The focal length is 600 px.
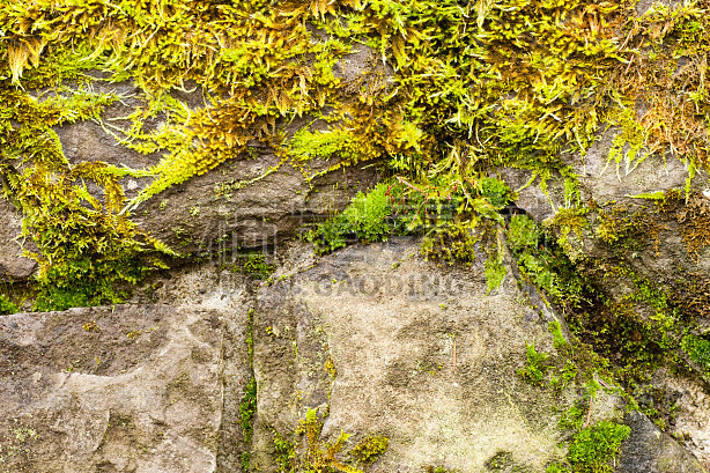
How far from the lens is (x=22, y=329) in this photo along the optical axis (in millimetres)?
2503

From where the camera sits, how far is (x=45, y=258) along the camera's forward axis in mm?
2602

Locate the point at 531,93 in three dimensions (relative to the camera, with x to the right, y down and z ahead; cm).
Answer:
(74, -60, 249)

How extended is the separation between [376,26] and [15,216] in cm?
172

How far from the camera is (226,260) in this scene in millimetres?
2699

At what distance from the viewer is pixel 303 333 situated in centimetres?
249

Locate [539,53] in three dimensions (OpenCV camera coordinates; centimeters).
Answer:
(77, -76, 248)

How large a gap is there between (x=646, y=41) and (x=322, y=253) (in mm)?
1629

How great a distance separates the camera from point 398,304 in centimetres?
248

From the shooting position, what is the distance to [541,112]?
8.17 ft

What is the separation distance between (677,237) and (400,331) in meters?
1.22

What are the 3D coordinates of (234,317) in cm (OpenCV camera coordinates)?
(-53, 36, 266)

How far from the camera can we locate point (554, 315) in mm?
2548

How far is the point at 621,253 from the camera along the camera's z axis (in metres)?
2.52

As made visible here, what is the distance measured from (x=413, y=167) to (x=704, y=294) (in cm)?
133

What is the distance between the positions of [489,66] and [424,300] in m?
1.02

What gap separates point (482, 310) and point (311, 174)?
36.3 inches

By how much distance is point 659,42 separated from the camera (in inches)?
96.7
